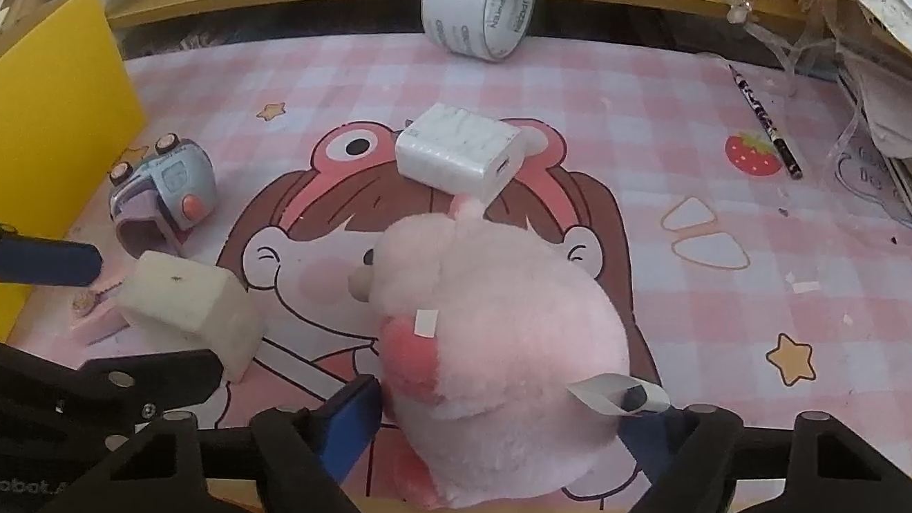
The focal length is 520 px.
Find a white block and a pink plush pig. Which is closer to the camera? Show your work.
White block: at (186, 304), depth ≈ 16.5 cm
Pink plush pig: at (489, 417), depth ≈ 11.4 cm
Compare the depths: 11.4 < 16.5
Closer: pink plush pig
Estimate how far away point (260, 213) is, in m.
0.250
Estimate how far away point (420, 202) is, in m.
0.253
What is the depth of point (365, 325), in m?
0.208
